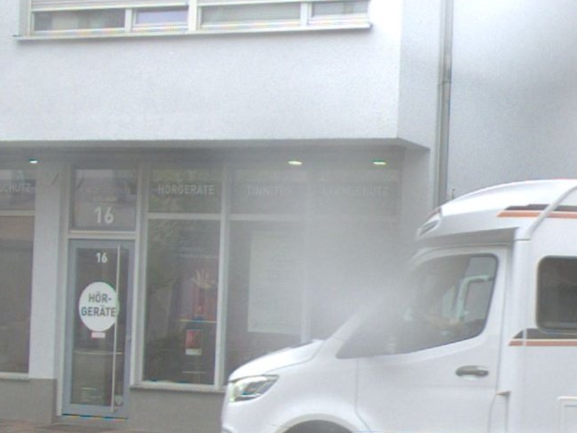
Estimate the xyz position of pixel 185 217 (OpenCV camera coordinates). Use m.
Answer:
(-1.25, 0.03, 18.11)

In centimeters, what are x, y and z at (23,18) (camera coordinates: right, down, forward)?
(-314, -225, 1821)

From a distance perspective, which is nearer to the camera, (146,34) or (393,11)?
(393,11)

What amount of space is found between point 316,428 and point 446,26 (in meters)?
7.23

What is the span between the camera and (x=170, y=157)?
1777 cm

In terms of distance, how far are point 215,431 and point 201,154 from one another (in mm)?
3197

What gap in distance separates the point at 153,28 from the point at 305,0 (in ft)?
6.70

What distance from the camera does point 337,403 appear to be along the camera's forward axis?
10.8 m

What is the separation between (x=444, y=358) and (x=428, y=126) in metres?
6.10

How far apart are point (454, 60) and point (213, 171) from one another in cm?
381

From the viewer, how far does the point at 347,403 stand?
10.8 metres

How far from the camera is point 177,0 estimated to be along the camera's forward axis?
56.9ft

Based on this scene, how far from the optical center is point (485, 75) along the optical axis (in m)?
18.1

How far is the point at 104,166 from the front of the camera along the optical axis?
61.5 ft

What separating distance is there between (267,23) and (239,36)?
13.8 inches

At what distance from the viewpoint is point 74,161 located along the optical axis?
1850 centimetres

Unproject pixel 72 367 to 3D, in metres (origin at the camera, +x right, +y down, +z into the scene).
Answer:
(-2.71, 1.84, 18.75)

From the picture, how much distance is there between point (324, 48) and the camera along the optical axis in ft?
53.2

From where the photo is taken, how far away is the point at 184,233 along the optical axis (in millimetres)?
18472
